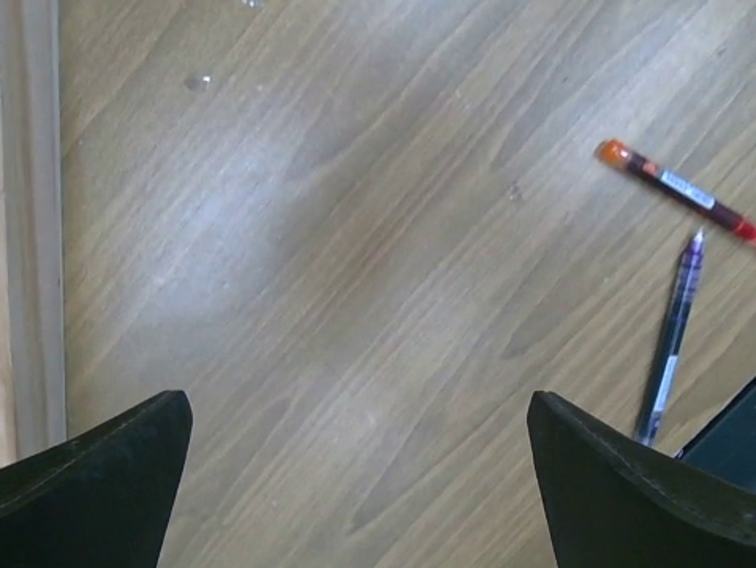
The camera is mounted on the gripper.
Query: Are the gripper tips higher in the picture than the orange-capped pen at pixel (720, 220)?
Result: no
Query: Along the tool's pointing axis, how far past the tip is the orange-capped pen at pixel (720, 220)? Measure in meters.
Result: 0.148 meters
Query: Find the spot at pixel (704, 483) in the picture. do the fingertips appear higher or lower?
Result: higher
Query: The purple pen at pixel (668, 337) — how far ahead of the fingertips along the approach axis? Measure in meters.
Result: 0.112 meters
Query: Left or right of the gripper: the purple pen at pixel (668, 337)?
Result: right
